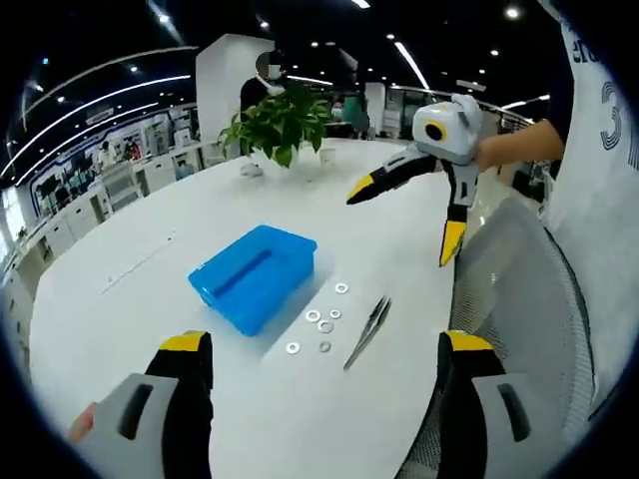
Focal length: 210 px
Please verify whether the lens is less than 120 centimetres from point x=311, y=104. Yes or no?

Yes.

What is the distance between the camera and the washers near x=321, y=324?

26 centimetres.

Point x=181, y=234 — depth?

45 centimetres.

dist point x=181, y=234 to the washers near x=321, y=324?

42 centimetres.

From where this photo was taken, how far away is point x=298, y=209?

54 centimetres.

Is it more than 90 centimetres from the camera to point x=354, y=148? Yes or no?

Yes.

